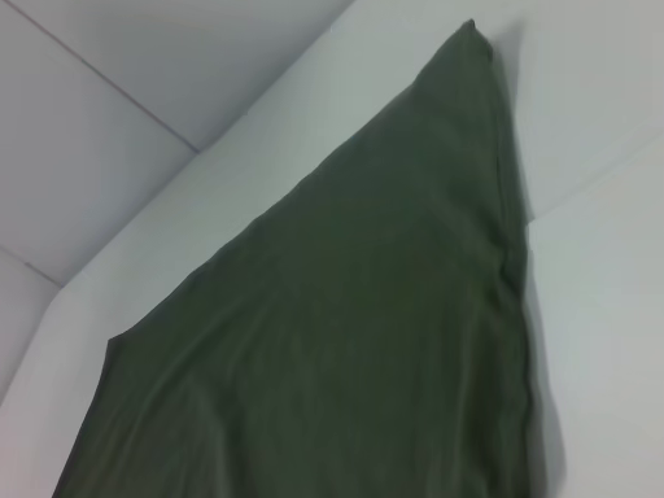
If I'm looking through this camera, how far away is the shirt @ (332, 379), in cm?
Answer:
roughly 45.7 centimeters
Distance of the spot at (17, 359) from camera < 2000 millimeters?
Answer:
yes
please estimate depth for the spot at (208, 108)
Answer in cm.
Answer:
roughly 103.7 centimeters
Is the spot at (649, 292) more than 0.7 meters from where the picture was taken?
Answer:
no
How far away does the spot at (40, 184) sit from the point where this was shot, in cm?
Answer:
roughly 114.0 centimeters
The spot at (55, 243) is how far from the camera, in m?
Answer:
roughly 1.215 meters
